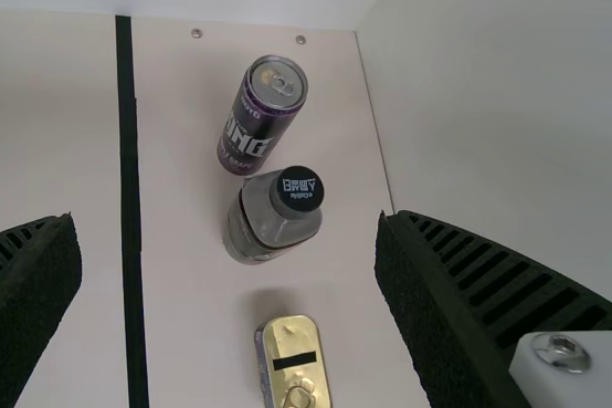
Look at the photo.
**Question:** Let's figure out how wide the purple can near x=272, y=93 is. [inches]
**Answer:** The purple can near x=272, y=93: about 2.0 inches.

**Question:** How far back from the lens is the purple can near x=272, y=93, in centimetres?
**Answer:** Looks like 36.8 centimetres.

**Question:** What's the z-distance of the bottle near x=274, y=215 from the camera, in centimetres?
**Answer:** Maybe 34.3 centimetres.

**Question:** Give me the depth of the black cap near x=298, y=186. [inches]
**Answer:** It's 13.0 inches away.

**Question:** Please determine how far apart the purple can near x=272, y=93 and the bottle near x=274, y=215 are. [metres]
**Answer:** It's about 0.105 metres.

